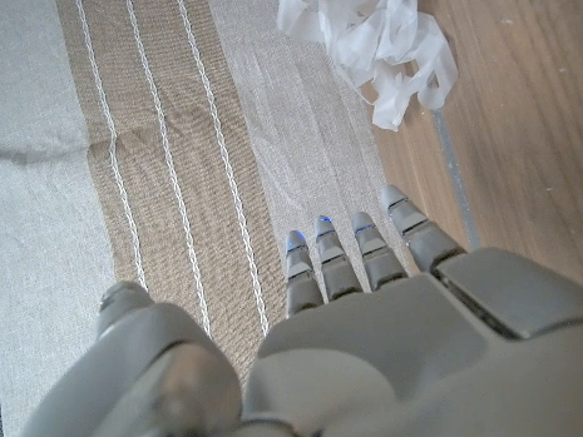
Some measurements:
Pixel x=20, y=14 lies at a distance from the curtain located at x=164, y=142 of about 0.46 metres.
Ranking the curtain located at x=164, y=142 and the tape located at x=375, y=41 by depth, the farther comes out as the curtain.
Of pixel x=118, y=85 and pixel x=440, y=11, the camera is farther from pixel x=118, y=85.
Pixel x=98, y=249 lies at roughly 0.58 metres from the camera.
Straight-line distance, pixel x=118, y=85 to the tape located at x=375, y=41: 0.59 metres.
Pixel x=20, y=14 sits 0.67 metres from the camera.
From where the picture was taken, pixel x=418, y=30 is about 0.21 metres away.
